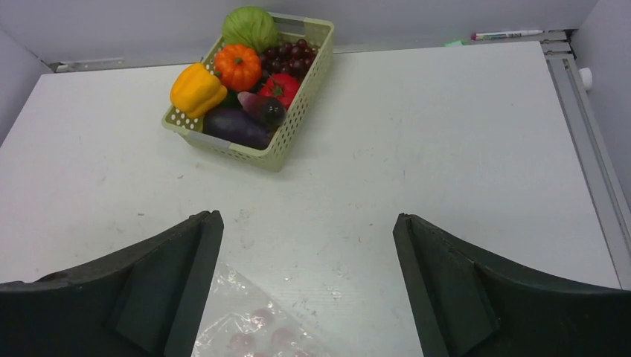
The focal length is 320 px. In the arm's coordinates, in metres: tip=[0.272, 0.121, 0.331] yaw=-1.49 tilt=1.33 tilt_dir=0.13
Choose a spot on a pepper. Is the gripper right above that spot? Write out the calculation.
Pepper: pixel (198, 91)
Going straight down, the gripper lands at: (349, 295)
Gap right in the picture ≈ -0.220 m
Gap up in the picture ≈ 0.298 m
Picture right, in the arm's axes = (cos(yaw), sin(yaw)) = (cos(-1.49), sin(-1.49)) = (0.081, -0.997)
Picture up, in the arm's axes = (-sin(yaw), cos(yaw)) = (0.997, 0.081)
Move = gap right · picture right + gap up · picture up = -0.220 · (0.081, -0.997) + 0.298 · (0.997, 0.081) = (0.279, 0.243) m
Goal = tip + move = (0.272, 0.121) + (0.279, 0.243) = (0.551, 0.364) m
Length of the move = √(0.279² + 0.243²) = 0.370 m
Lined up (within 0.02 m)? 0.370 ≥ 0.02, so no
